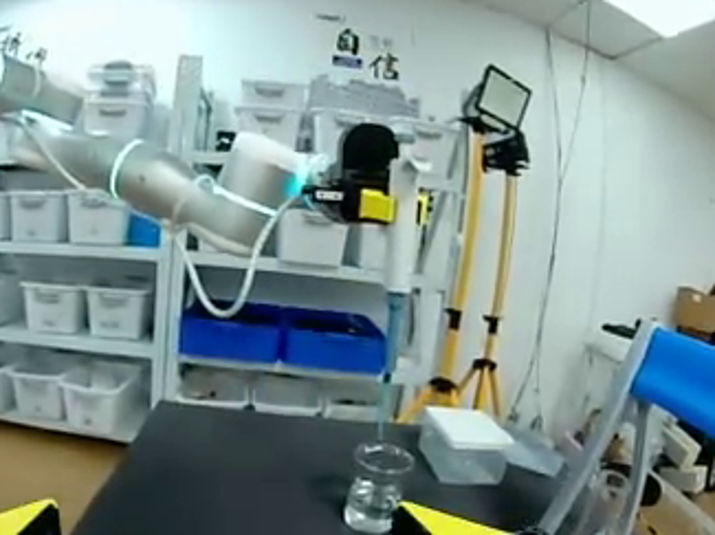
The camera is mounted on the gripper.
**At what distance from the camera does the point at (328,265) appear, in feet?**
The point at (328,265) lies at roughly 6.1 ft from the camera.

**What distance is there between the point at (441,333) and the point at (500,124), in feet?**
The real-world distance between the point at (441,333) and the point at (500,124) is approximately 3.0 ft.

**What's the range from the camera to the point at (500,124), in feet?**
The camera is separated from the point at (500,124) by 6.0 ft.

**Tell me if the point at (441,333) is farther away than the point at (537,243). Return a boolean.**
False

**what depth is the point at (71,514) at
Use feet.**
The distance between the lens and the point at (71,514) is 4.1 ft.

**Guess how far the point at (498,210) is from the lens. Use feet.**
The point at (498,210) has a depth from the camera of 8.3 ft.

